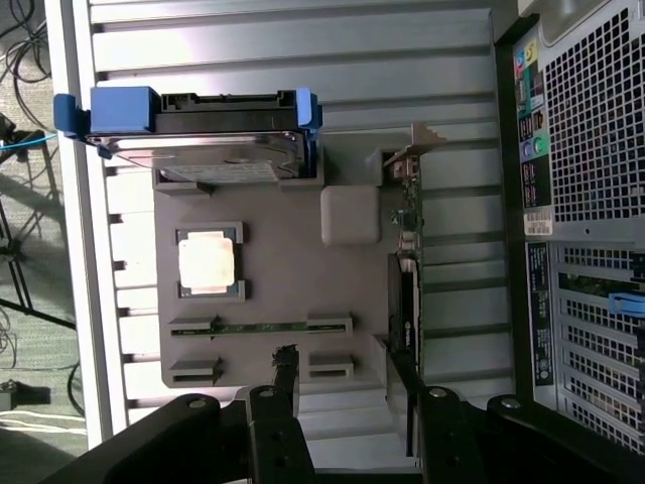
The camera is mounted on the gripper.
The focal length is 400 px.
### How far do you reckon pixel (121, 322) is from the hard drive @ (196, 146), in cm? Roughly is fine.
22

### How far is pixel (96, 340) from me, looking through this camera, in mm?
339

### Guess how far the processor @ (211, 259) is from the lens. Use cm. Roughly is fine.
31

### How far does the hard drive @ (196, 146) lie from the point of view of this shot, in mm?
188

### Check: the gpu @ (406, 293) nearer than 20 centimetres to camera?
No.

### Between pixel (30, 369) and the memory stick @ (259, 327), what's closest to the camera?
memory stick @ (259, 327)

